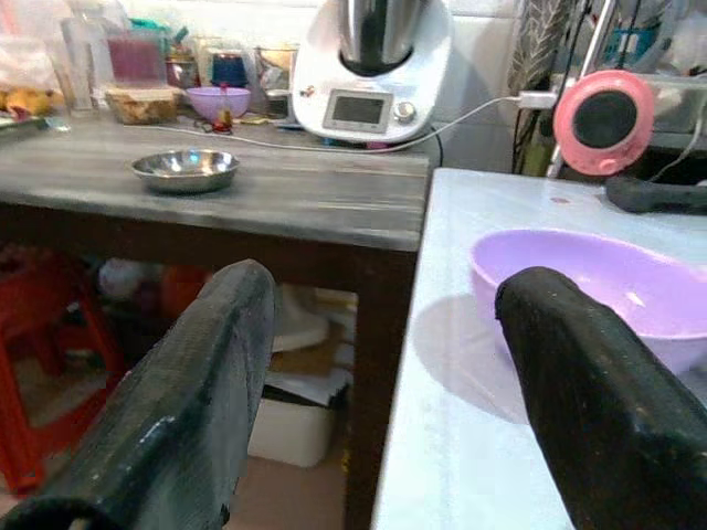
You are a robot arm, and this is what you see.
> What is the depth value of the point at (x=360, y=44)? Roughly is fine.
81 centimeters
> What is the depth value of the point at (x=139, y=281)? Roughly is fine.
122 centimeters
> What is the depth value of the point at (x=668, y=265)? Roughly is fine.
28 centimeters
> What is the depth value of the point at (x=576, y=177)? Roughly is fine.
73 centimeters
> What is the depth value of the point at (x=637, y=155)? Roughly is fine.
67 centimeters
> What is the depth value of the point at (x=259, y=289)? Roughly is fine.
9 centimeters
